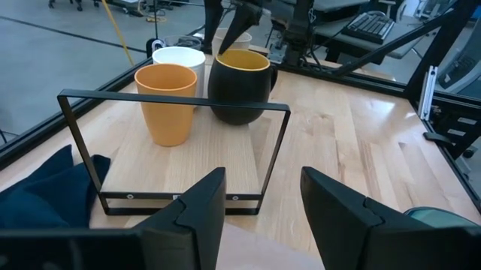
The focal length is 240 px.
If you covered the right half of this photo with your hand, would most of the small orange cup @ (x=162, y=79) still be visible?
yes
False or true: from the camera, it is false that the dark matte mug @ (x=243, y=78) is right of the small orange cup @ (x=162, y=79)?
false
